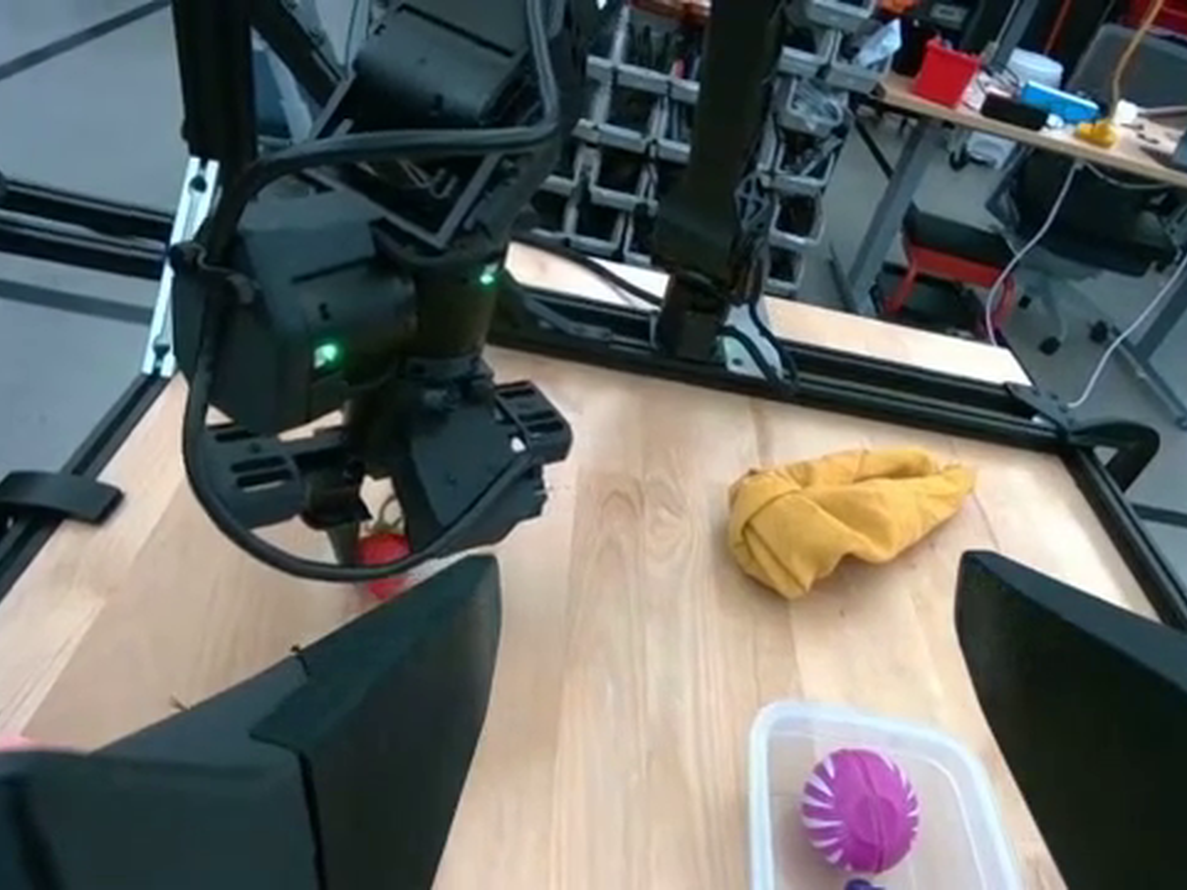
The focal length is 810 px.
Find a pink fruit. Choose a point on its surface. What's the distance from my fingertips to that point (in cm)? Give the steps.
Where the fingertips would meet: pixel (726, 585), depth ≈ 10.9 cm
Pink fruit: pixel (861, 807), depth ≈ 36.4 cm
Forward = object depth − fingertip depth = 36.4 − 10.9 = 25.5 cm
Right of the fingertips ≈ 8.7 cm
Down from the fingertips ≈ 14.5 cm
Distance = √(forward² + right² + down²) = √(25.5² + 8.7² + 14.5²) = 30.6 cm
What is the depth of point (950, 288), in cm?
277.8
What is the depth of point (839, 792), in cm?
37.0
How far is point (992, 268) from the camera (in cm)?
263.7
